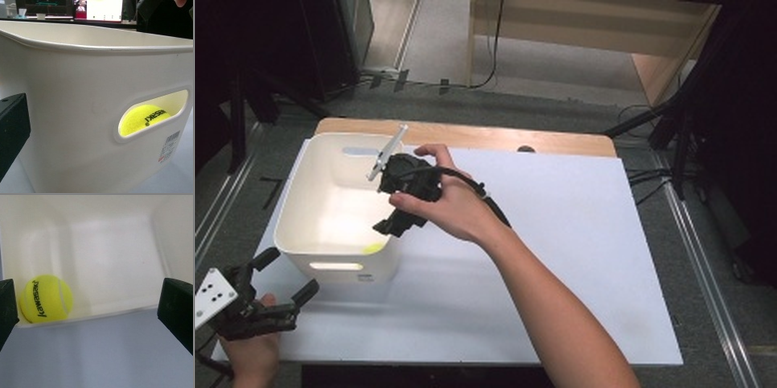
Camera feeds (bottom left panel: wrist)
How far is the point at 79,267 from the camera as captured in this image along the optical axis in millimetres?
273

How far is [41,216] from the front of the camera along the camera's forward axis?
0.27m

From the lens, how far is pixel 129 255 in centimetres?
29.1

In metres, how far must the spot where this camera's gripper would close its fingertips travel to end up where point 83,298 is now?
0.15

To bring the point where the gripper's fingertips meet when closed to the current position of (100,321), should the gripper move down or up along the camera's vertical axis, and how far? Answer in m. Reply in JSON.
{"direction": "down", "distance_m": 0.035}

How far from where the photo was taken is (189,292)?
3.40 inches

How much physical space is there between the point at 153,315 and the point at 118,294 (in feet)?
0.20

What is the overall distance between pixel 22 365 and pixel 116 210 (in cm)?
27.9

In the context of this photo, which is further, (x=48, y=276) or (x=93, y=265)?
(x=93, y=265)

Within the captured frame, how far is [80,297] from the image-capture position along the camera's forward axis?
0.26 meters

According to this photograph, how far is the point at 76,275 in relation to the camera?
26.9cm

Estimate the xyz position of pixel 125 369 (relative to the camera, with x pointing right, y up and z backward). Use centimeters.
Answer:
(3.8, -10.7, -24.5)

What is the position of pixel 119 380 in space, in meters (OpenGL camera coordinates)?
(0.030, -0.121, -0.241)

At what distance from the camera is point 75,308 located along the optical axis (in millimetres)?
255

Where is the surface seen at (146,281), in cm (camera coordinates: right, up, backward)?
(7.6, 1.6, -28.3)

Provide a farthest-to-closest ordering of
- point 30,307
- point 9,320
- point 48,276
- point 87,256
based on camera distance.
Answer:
point 87,256 > point 48,276 > point 30,307 > point 9,320

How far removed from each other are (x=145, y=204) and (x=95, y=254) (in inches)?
4.67

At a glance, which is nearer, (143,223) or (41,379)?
(41,379)

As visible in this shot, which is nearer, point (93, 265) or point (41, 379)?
point (41, 379)

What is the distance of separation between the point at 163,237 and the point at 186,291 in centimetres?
24.1

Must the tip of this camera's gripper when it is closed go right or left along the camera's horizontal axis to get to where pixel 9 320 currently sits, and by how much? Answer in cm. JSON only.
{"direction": "left", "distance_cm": 4.0}

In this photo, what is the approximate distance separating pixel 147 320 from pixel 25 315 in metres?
0.17

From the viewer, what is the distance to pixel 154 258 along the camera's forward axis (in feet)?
0.97

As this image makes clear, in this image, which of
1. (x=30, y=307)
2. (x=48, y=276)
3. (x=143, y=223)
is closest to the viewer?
(x=30, y=307)

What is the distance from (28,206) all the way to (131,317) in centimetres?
22.6

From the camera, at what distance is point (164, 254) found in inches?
11.73

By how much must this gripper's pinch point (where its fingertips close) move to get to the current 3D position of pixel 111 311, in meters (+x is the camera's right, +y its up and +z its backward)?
(0.026, -0.020, -0.149)
